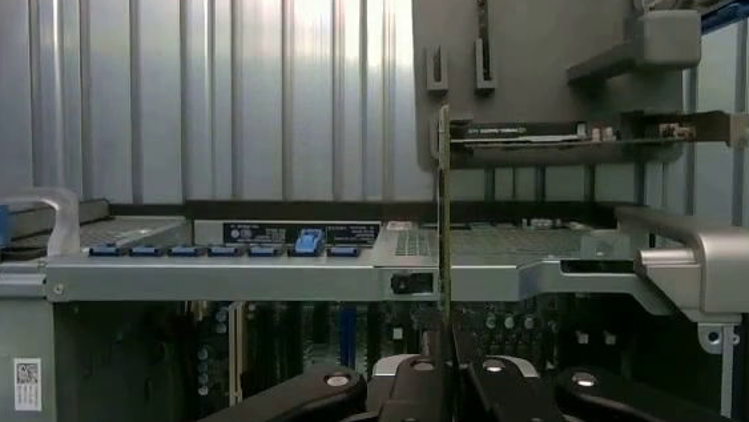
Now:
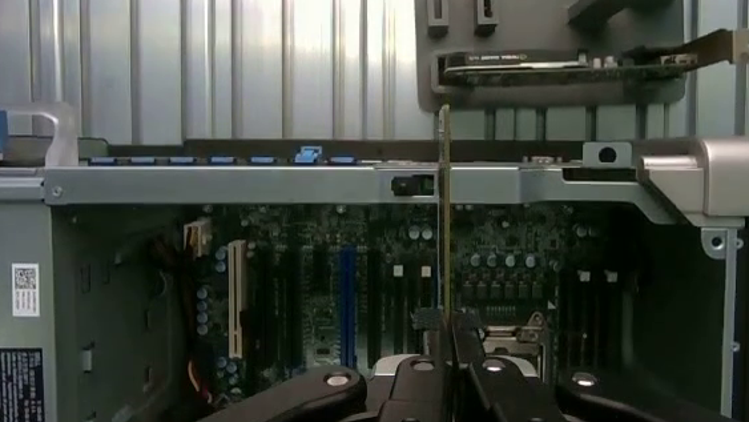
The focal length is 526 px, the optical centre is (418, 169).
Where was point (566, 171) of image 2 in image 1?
[564, 263]
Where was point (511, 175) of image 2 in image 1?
[510, 273]
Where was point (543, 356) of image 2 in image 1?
hidden
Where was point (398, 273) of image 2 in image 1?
[397, 336]
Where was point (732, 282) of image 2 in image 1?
[729, 376]
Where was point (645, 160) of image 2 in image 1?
[643, 254]
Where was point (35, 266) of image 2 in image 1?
[37, 361]
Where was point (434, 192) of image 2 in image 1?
[433, 289]
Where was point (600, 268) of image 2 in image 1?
[599, 329]
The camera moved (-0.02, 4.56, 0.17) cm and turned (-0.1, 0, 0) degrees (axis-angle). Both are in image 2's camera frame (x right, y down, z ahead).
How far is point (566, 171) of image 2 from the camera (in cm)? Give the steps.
Same point in image 1: (564, 263)
Lens distortion: small
Without the rotation = (564, 263) rotated by (0.1, 0, 0) degrees = (564, 262)
Disparity in y = 262 - 171 = 91 px
Pixels from centre = 262 - 169 = 93 px
Depth = (focal length · move down - pixels from centre · move ahead) / disparity = (526 · 4.56 - 93 · 0.17) / 91 = (2398.56 - 15.81) / 91 = 2382.75 / 91 = 26.2 cm
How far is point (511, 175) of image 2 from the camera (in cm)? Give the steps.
Same point in image 1: (510, 273)
Lens distortion: small
Without the rotation = (510, 273) rotated by (0.1, 0, 0) degrees = (510, 272)
Disparity in y = 272 - 175 = 97 px
Pixels from centre = 272 - 169 = 103 px
Depth = (focal length · move down - pixels from centre · move ahead) / disparity = (526 · 4.56 - 103 · 0.17) / 97 = (2398.56 - 17.51) / 97 = 2381.05 / 97 = 24.5 cm
